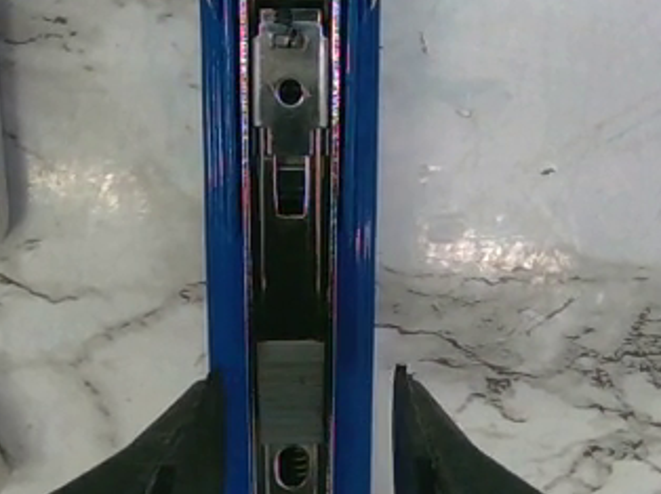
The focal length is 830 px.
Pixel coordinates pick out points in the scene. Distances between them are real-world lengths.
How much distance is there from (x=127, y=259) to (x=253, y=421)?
0.045m

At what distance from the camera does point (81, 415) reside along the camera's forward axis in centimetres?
18.4

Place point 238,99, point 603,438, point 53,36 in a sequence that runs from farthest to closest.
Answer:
point 603,438, point 53,36, point 238,99

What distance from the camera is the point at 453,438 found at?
0.112 meters

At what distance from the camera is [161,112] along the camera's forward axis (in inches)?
6.33

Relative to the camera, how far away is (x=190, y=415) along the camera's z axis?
124 millimetres

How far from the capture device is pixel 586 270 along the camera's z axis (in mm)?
174

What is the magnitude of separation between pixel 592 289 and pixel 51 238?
0.373 ft

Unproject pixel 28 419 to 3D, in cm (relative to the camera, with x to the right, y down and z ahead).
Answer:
(-6.8, 3.9, 18.4)

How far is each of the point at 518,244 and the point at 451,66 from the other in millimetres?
40

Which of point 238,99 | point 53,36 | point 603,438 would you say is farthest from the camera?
point 603,438

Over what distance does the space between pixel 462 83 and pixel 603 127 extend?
0.098 ft

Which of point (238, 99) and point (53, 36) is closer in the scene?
point (238, 99)

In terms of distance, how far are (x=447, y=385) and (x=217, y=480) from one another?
66mm

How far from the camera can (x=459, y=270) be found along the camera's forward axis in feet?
0.570

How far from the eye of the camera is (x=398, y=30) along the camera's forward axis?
15.7cm

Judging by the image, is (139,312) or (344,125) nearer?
(344,125)

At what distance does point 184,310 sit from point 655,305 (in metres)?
0.102

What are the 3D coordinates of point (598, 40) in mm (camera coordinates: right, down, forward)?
(51, -39, 158)

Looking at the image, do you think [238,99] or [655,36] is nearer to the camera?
[238,99]

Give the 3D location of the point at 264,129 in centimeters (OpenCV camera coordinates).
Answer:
(-1.1, -1.9, 13.6)

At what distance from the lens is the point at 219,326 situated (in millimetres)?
164

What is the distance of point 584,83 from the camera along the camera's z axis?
0.161m
